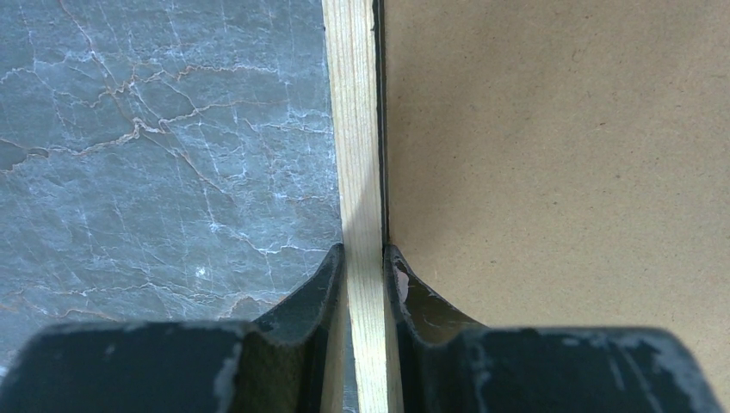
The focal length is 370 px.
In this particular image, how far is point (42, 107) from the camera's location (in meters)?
0.161

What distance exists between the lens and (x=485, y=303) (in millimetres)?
169

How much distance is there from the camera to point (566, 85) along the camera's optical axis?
123 mm

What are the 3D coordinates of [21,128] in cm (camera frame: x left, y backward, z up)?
(15.9, -16.8, 3.6)

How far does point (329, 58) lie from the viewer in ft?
0.405

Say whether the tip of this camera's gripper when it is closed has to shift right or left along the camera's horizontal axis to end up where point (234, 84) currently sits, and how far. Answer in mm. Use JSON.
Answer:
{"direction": "left", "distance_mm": 50}

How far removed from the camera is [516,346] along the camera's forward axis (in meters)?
0.033

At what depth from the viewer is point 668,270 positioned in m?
0.147

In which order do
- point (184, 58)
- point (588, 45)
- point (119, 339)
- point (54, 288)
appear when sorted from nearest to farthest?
point (119, 339) < point (588, 45) < point (184, 58) < point (54, 288)

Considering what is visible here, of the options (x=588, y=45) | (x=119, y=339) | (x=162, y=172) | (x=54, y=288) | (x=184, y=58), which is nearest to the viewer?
(x=119, y=339)

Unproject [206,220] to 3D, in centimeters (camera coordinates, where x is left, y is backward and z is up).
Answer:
(7.7, -17.3, -0.6)

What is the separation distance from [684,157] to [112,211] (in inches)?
9.53

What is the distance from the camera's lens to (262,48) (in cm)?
13.4

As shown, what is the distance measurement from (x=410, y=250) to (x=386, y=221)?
0.018 meters

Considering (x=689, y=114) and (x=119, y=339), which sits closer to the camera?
(x=119, y=339)

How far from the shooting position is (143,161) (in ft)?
0.539

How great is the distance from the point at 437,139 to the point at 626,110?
0.206 ft

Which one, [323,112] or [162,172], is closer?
[323,112]

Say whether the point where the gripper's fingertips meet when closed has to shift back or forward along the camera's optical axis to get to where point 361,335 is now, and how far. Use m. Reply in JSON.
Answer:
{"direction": "forward", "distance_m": 0.027}

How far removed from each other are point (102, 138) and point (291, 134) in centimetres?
8.8

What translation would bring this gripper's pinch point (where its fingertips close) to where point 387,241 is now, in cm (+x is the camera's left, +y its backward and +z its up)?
(-0.9, -1.1, 0.4)

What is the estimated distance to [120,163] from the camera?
167 mm

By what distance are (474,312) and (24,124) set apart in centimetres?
22.2

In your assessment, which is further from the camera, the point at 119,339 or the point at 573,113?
the point at 573,113

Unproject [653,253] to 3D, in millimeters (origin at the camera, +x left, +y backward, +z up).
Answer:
(-111, -145, -18)

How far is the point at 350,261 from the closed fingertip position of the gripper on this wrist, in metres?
0.011

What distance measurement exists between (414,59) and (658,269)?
4.99 inches
